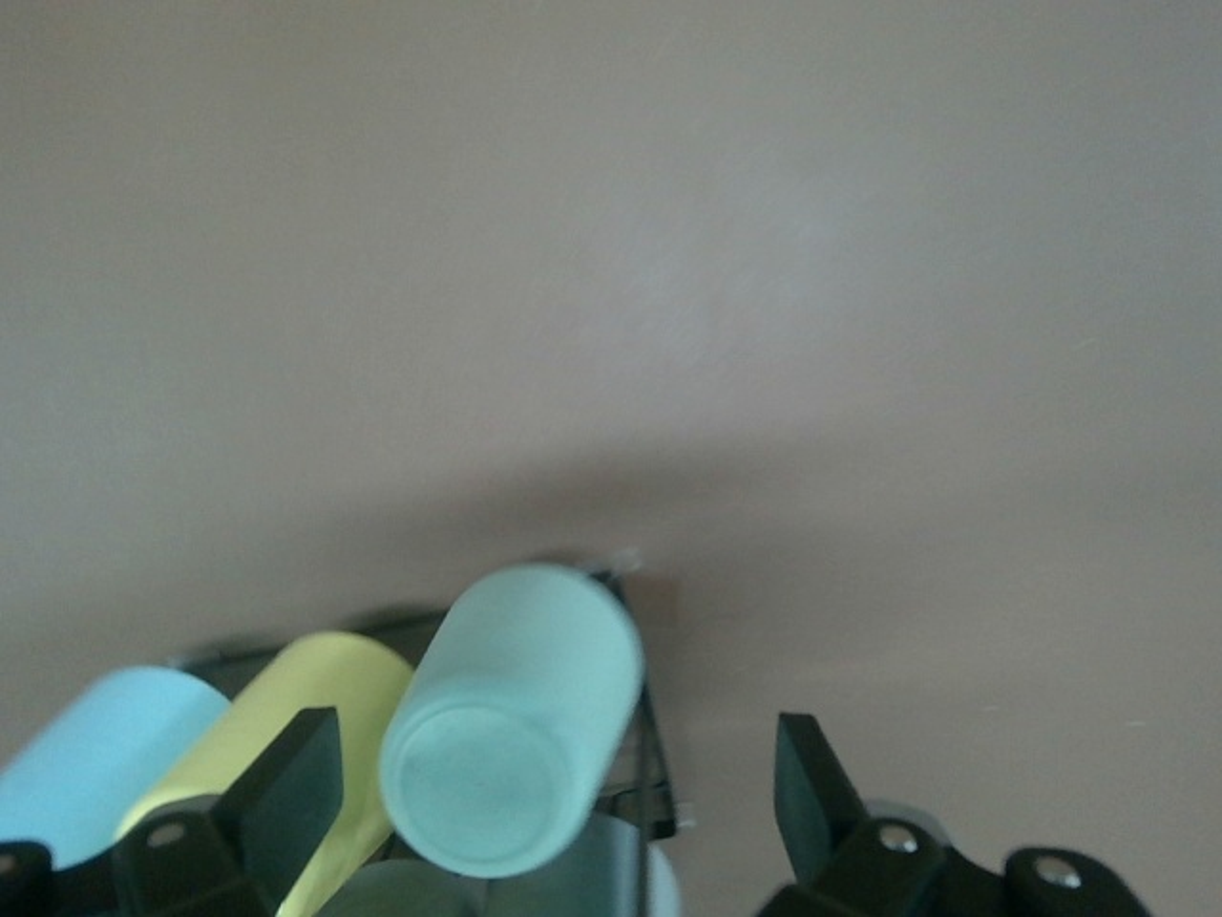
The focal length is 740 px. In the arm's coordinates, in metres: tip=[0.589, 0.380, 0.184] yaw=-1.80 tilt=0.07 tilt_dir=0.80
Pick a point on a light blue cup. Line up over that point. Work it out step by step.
Light blue cup: at (510, 721)
Spot straight below the gripper: (598, 606)
Offset right in the image ≈ -0.019 m
Offset up in the image ≈ -0.014 m
Image right, in the arm's axes = (cos(yaw), sin(yaw)) = (cos(-1.80), sin(-1.80)) = (-0.227, -0.974)
Image up, in the arm's axes = (-sin(yaw), cos(yaw)) = (0.974, -0.227)
Move = offset right × image right + offset up × image up = -0.019 × (-0.227, -0.974) + (-0.014) × (0.974, -0.227) = (-0.009, 0.022) m
Goal = tip + move = (0.589, 0.380) + (-0.009, 0.022) = (0.580, 0.402) m
Distance to move = √((-0.009)² + 0.022²) = 0.024 m
Lined up already (within 0.02 m)? 0.024 ≥ 0.02, so no
